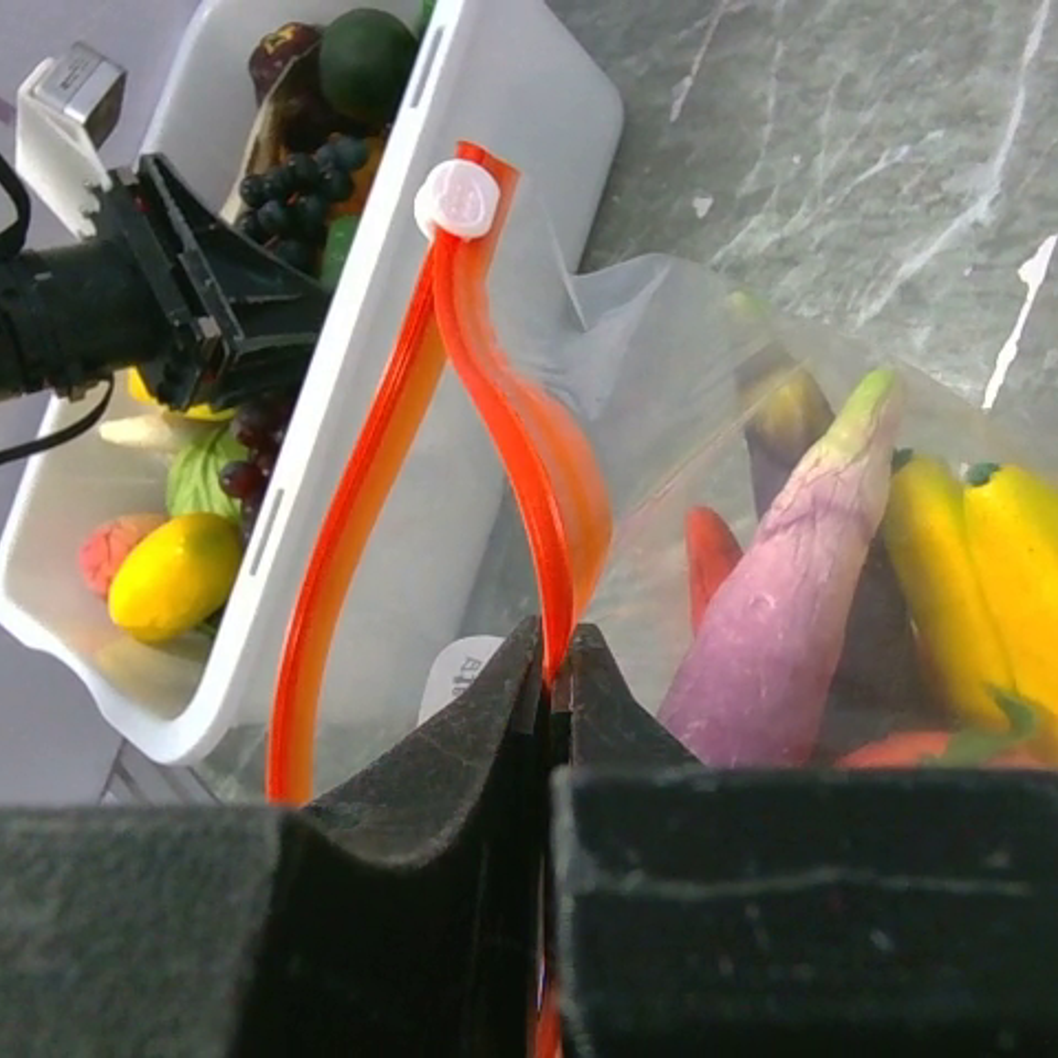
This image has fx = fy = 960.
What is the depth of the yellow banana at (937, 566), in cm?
23.7
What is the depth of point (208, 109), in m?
0.619
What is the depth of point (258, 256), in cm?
44.2
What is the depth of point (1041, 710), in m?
0.228
